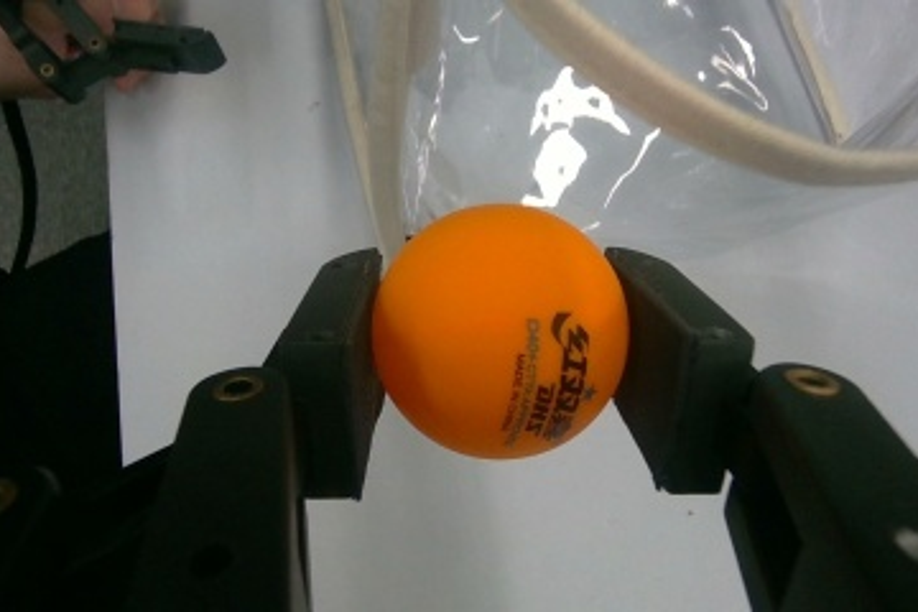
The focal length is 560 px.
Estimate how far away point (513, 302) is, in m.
0.09
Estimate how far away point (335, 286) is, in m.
0.10
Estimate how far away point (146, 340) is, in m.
0.31
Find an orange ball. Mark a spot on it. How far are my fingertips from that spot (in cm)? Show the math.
Where the fingertips would meet: pixel (496, 338), depth ≈ 11.2 cm
Orange ball: pixel (501, 327), depth ≈ 8.4 cm
Forward = object depth - fingertip depth = 8.4 - 11.2 = -2.8 cm
Right of the fingertips ≈ -0.2 cm
Down from the fingertips ≈ -0.3 cm
Distance = √(forward² + right² + down²) = √((-2.8)² + (-0.2)² + (-0.3)²) = 2.8 cm
